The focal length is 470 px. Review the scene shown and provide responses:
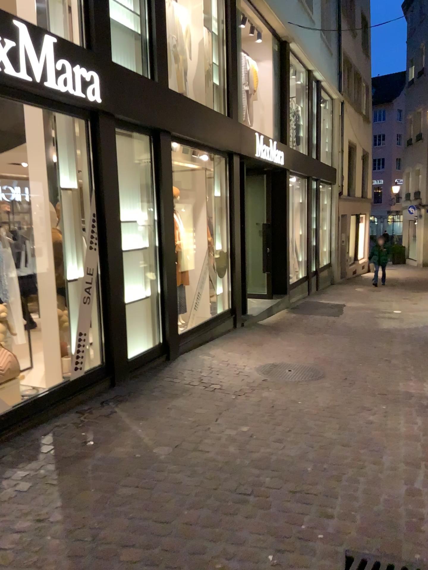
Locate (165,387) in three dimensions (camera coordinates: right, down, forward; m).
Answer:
(-0.44, 1.00, 4.38)

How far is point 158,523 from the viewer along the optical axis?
91.7 inches

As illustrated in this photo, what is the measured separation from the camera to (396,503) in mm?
2473

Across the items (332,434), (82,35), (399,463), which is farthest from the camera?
(82,35)

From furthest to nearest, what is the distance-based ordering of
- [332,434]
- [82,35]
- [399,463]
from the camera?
1. [82,35]
2. [332,434]
3. [399,463]

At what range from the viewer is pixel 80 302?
163 inches

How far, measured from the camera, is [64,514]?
240cm

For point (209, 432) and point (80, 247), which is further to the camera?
point (80, 247)

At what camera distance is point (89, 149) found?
4191 millimetres

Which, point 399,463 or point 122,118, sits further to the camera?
point 122,118

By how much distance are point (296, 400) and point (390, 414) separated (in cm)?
75

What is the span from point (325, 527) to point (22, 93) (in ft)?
10.6

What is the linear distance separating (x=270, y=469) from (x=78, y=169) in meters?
3.01

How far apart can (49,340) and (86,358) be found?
0.58 meters

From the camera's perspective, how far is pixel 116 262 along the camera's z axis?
14.4ft

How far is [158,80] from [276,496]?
3989 millimetres

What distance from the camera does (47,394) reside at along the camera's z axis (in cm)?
370

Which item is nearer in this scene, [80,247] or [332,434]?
[332,434]

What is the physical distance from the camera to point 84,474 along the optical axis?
2.78 metres

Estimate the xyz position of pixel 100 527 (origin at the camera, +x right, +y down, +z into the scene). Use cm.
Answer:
(-55, 121, 230)

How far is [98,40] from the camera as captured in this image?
4211 mm

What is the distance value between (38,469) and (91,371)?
1364mm

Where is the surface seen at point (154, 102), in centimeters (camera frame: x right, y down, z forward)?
(-58, -172, 463)
